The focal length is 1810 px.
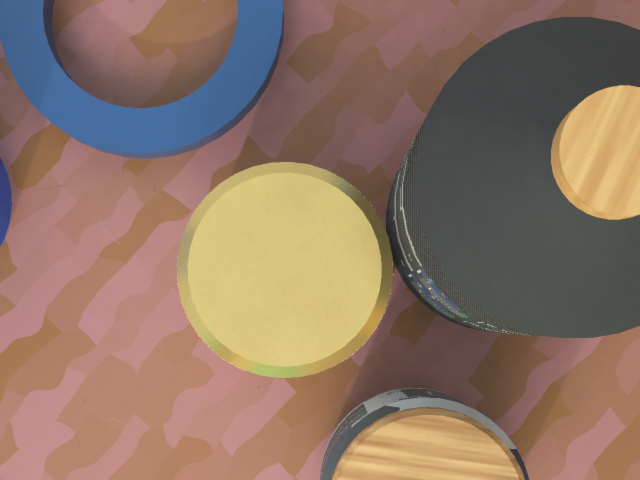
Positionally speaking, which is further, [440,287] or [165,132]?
[165,132]

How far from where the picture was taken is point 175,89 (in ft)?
2.391

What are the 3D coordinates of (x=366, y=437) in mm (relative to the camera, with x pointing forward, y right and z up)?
(612, 16, -67)

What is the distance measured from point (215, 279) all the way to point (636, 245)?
200 mm

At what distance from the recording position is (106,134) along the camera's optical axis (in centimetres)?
70.4

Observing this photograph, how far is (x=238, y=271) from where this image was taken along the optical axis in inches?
24.24

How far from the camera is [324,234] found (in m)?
0.616

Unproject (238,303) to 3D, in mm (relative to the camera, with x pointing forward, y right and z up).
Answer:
(615, -28, -22)

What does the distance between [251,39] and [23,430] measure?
18.0 centimetres

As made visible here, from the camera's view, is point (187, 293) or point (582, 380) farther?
point (582, 380)

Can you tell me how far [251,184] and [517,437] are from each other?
0.176 metres

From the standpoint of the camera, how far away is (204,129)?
0.704m

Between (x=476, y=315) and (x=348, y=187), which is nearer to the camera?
(x=476, y=315)

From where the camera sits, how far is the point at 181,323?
72.5cm

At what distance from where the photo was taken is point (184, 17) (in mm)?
730

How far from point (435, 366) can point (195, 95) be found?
0.144 meters

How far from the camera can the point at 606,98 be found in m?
0.416
